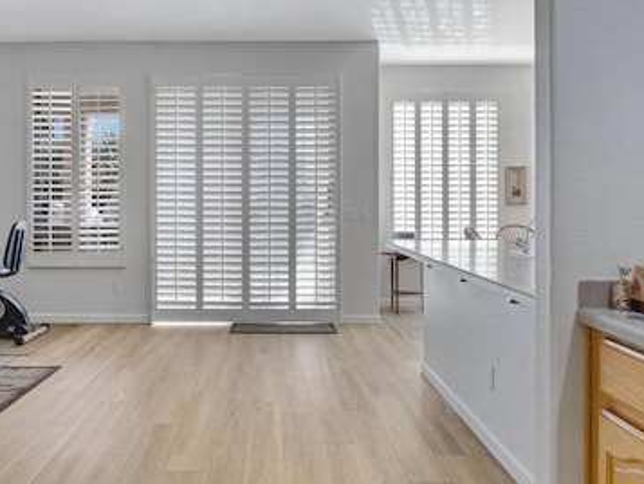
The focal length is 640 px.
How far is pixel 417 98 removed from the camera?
7666 mm

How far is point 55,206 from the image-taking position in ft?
20.1

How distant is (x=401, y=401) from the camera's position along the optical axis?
157 inches

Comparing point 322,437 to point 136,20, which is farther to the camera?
point 136,20

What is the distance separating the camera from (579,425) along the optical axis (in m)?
1.89

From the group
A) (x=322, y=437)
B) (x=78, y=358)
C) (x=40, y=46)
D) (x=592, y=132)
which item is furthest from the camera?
(x=40, y=46)

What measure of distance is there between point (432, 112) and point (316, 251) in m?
2.55

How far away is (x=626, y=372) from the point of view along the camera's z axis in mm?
1669

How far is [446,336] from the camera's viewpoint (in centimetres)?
403

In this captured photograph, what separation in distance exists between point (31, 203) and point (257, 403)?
362 cm

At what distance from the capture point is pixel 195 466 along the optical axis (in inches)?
116

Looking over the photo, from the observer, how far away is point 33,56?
19.9 feet

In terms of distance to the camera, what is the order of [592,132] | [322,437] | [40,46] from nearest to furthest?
[592,132] < [322,437] < [40,46]

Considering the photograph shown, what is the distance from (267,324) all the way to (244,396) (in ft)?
7.36

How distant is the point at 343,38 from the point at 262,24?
909mm

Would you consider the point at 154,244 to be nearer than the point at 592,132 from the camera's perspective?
No

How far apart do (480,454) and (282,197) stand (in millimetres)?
3565

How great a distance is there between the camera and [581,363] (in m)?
1.89

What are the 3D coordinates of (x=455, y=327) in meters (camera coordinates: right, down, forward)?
(0.76, 0.49, 3.84)

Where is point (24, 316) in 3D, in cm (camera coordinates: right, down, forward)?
(-265, 67, 547)

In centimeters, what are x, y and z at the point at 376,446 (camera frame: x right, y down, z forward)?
(25, 101, 325)

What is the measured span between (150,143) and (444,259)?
3.51 m

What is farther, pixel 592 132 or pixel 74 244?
pixel 74 244
